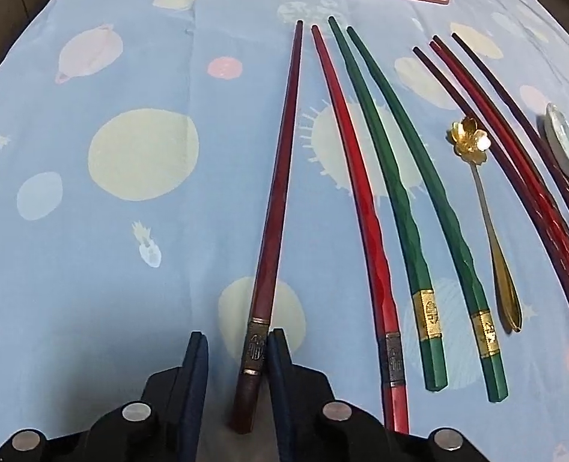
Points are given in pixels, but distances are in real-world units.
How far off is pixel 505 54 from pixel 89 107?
0.340 metres

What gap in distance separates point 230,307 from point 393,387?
67 mm

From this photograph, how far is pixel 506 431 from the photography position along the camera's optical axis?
119 millimetres

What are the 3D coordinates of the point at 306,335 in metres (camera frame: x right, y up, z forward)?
(0.008, -0.037, 0.129)

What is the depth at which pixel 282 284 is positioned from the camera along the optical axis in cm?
13.7

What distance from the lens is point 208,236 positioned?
0.463ft

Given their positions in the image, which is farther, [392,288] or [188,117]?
[188,117]

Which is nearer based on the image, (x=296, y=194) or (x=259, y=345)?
(x=259, y=345)

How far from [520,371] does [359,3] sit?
27.9cm

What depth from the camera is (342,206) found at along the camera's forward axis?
0.158 m

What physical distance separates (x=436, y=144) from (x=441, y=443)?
16.1cm

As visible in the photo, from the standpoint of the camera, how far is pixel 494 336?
0.135 m

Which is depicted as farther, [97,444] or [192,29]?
[192,29]

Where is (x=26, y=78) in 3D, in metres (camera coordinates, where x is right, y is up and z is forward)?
(-0.153, 0.097, 0.171)

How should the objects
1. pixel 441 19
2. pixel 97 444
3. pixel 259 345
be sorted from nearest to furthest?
1. pixel 97 444
2. pixel 259 345
3. pixel 441 19

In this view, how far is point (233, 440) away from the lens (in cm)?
10.7

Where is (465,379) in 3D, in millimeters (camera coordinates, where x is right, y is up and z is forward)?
(75, -58, 129)

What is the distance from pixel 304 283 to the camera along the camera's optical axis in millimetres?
138

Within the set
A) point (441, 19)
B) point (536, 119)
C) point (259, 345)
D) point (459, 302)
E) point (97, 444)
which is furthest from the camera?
point (441, 19)

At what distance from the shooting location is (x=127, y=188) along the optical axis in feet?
0.477

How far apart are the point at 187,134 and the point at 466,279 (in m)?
0.142

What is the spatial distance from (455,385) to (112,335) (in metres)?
0.132

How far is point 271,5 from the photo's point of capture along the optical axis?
0.232 metres
